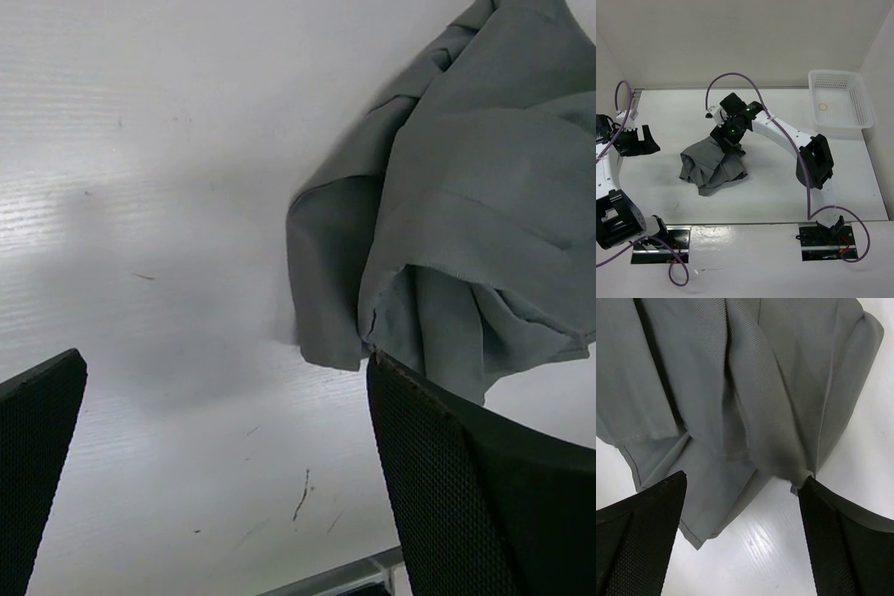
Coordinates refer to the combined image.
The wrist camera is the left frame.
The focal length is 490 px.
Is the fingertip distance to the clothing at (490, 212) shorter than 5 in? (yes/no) No.
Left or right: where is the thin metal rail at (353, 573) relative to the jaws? Right.
